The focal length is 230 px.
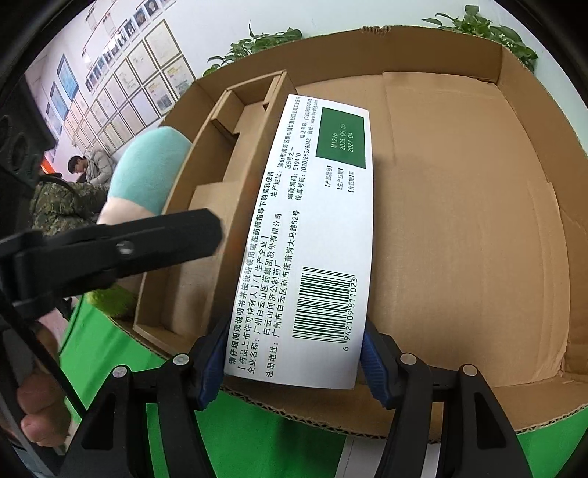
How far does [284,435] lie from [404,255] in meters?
0.16

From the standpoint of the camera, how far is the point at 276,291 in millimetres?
98

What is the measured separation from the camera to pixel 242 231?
14.4 cm

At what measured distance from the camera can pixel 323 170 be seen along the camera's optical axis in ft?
0.38

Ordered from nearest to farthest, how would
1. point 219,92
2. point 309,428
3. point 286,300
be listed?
point 286,300 → point 309,428 → point 219,92

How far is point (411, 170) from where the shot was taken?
6.39 inches

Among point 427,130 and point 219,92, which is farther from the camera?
point 219,92

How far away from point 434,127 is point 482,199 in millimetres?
90

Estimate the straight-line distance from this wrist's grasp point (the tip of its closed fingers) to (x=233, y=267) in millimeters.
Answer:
48

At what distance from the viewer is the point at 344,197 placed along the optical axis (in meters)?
0.11

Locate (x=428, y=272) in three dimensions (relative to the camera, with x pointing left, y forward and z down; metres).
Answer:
(-0.095, 0.136, 0.012)

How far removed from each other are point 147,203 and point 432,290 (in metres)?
0.23

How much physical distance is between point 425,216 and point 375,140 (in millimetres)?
91

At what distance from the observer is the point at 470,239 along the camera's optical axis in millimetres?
129

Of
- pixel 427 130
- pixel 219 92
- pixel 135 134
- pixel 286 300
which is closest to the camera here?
pixel 286 300

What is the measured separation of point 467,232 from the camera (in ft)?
0.43

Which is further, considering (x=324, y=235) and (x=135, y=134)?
(x=135, y=134)

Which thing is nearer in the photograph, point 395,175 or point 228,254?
point 228,254

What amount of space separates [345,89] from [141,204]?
26.8 centimetres

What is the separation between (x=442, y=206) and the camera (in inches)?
5.68

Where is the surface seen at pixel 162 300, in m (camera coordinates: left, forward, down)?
(0.108, 0.163, 0.038)

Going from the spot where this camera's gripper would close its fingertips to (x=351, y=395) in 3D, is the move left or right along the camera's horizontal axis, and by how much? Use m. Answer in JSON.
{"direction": "right", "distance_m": 0.031}

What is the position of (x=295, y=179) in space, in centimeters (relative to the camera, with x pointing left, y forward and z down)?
(-0.2, 11.4, -3.9)

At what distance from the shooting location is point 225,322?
100 millimetres

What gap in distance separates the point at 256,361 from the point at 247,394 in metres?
0.03

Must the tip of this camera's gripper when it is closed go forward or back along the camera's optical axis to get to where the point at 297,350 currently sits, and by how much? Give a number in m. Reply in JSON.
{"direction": "back", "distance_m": 0.037}

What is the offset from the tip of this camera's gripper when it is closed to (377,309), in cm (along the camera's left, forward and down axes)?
(-5.6, 1.2, 0.0)
